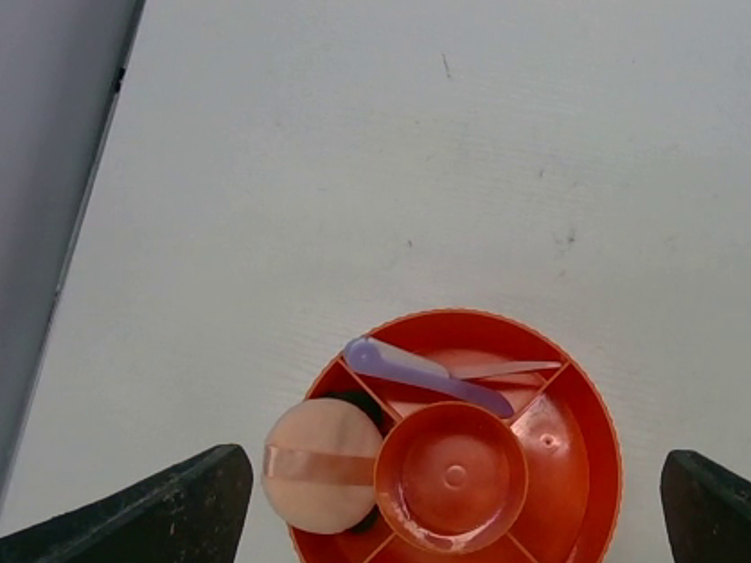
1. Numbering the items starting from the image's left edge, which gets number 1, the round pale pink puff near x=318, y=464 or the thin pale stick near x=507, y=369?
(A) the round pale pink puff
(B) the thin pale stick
A
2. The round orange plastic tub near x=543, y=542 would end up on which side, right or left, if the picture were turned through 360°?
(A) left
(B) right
B
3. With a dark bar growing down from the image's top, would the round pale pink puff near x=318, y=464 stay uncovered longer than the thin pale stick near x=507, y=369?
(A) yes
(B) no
A
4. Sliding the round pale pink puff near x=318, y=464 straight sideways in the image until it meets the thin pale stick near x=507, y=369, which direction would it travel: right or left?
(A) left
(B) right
B
